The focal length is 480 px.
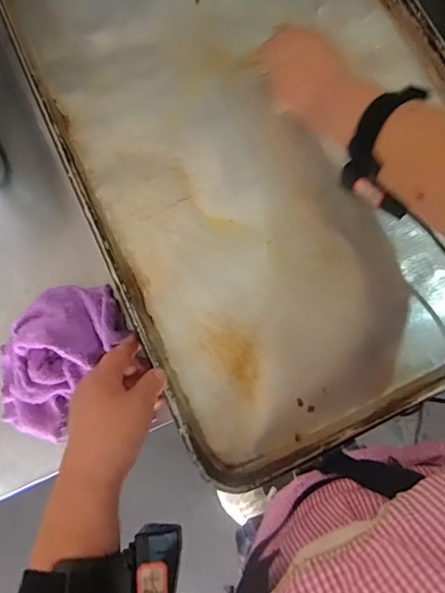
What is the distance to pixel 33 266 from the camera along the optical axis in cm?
52.4

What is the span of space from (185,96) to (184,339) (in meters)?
0.255

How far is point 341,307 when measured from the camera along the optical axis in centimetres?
48.9

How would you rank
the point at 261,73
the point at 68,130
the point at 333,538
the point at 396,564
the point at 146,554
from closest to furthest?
the point at 396,564 → the point at 333,538 → the point at 146,554 → the point at 261,73 → the point at 68,130

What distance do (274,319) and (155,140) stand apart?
8.83 inches

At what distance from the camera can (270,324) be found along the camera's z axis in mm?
485

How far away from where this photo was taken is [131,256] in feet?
1.590

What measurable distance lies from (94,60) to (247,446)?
0.430m

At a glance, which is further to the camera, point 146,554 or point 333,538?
point 146,554

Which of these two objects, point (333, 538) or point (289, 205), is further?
point (289, 205)

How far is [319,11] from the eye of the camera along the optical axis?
0.497m

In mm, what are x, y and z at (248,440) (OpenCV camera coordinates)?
(24, 128, 470)

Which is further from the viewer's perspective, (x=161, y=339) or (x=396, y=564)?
(x=161, y=339)

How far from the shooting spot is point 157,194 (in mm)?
492

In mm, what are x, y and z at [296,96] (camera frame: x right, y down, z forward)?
(71, -190, 436)

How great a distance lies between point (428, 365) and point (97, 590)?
334 millimetres

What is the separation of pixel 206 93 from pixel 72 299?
0.254m

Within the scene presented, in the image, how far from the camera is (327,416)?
18.68 inches

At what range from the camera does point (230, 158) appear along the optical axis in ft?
1.590

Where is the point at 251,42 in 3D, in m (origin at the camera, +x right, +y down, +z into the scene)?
(0.031, -0.273, 0.484)

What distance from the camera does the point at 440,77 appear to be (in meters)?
0.488

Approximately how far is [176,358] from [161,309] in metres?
0.048

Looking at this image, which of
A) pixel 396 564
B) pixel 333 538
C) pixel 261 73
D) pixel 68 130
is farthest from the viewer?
pixel 68 130
